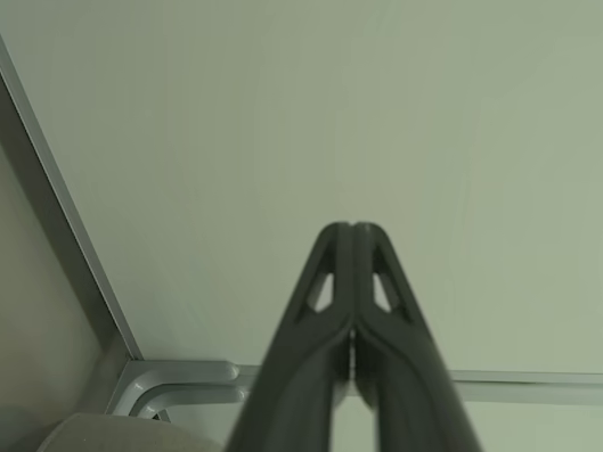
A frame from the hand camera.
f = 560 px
nearer item, the surface at (239, 27) vs the surface at (572, 290): the surface at (239, 27)
range to the surface at (515, 338): 80.3cm
depth order the surface at (464, 249) vs the surface at (193, 369) - farther: the surface at (193, 369)
camera-to-surface at (138, 232) distance: 77.1cm
the surface at (519, 177) z distance from camera: 62.7cm
d(the surface at (515, 338), the surface at (519, 177)): 29.0cm
true distance the surface at (464, 249) to the surface at (193, 369): 49.4cm
the surface at (138, 232) ↔ the surface at (239, 27) distance: 33.2cm
